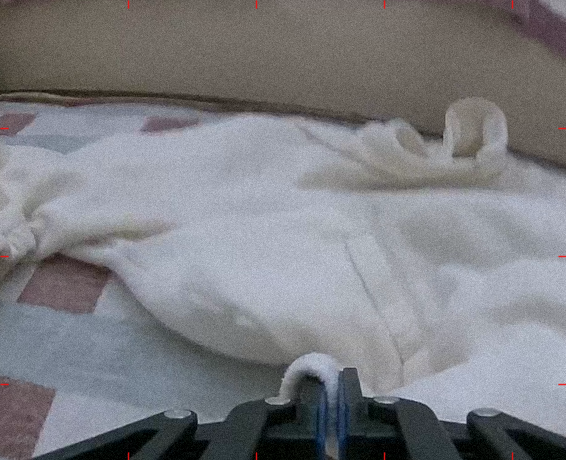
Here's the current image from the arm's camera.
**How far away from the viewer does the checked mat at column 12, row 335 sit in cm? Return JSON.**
{"result_cm": 27.4}

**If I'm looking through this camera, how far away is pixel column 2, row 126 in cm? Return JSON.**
{"result_cm": 53.3}

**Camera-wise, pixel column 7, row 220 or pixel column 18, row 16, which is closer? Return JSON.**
{"result": "pixel column 7, row 220"}

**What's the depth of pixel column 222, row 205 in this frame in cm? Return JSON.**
{"result_cm": 36.9}

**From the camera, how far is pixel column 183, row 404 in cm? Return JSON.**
{"result_cm": 25.3}

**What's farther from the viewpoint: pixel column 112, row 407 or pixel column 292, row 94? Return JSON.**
{"result": "pixel column 292, row 94"}

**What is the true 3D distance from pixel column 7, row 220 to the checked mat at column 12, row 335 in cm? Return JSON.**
{"result_cm": 8.9}

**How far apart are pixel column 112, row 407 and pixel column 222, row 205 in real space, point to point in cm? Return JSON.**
{"result_cm": 18.3}

